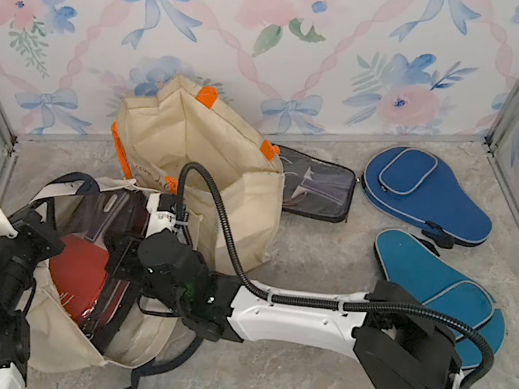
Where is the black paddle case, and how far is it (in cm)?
(312, 187), 110.6 cm
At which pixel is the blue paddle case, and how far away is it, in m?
(416, 184), 1.083 m
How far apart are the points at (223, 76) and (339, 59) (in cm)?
25.3
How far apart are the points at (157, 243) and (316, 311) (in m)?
0.224
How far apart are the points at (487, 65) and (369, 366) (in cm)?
86.7
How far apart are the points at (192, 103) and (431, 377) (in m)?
0.651
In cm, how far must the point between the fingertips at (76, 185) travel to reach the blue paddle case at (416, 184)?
70.9
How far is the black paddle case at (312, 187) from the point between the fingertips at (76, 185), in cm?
54.4
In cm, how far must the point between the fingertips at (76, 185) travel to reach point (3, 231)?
12.9
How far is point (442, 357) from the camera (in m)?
0.551
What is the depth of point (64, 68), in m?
1.115
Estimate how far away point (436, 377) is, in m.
0.536
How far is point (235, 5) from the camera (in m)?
1.006
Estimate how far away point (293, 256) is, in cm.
102.7
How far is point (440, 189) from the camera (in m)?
1.097
